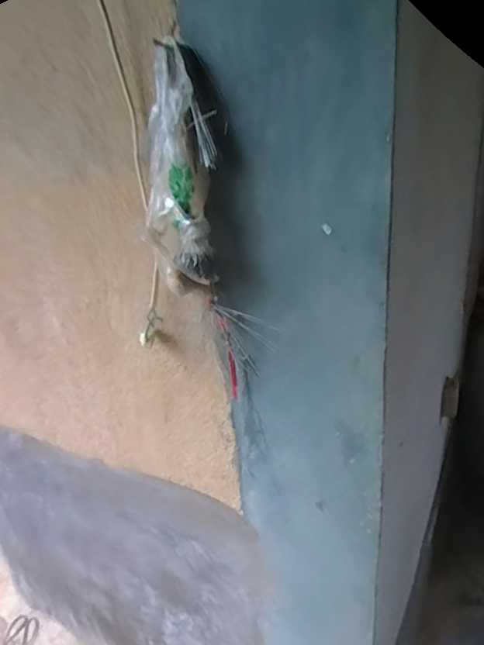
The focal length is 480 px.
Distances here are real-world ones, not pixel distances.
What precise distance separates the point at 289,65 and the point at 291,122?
0.057m

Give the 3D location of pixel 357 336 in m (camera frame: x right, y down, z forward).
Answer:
(0.150, 0.019, 0.621)

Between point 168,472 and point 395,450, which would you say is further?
point 168,472

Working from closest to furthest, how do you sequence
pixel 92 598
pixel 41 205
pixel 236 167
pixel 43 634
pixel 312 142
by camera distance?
1. pixel 312 142
2. pixel 236 167
3. pixel 41 205
4. pixel 92 598
5. pixel 43 634

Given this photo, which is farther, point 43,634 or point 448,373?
point 43,634

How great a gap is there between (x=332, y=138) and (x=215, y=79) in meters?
0.155

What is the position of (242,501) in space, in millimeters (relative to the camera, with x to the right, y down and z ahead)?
(1, 332, 884)

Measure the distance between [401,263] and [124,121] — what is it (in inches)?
15.46

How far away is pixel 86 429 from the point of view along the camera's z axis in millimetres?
1024

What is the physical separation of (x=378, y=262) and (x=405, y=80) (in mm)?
197

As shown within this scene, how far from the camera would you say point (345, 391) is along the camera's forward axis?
668 mm

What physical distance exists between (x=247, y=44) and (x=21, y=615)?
1.958 metres

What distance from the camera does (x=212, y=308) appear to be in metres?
0.670

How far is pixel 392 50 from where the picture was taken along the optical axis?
45.9 cm

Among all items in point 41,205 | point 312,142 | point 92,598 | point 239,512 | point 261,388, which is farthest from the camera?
point 92,598

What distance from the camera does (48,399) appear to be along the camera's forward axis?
105.1 cm

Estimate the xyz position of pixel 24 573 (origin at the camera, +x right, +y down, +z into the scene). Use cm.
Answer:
(-73.0, 84.2, 160.3)

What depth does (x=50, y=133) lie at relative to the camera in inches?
29.02

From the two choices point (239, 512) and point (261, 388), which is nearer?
point (261, 388)

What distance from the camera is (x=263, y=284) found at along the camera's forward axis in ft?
2.105

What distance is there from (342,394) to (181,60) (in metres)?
0.466

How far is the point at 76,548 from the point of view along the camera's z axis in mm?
1313

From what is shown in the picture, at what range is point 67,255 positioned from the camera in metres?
0.820
